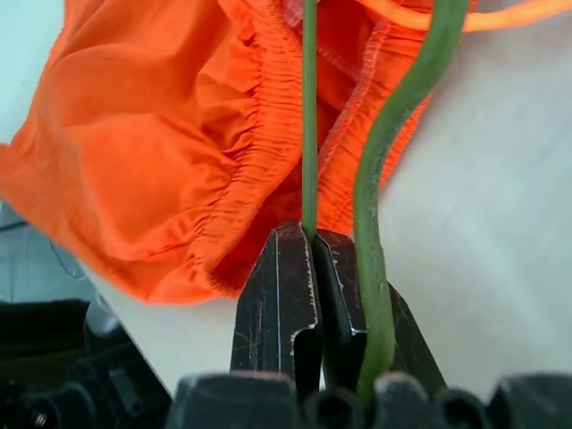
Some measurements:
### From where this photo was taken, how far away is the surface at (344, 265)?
6.7 centimetres

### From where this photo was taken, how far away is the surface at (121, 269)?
18.2 centimetres

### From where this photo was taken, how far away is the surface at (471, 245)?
13.1 centimetres

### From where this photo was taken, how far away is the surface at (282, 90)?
12.8 centimetres

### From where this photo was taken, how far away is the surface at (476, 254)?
13.0 centimetres

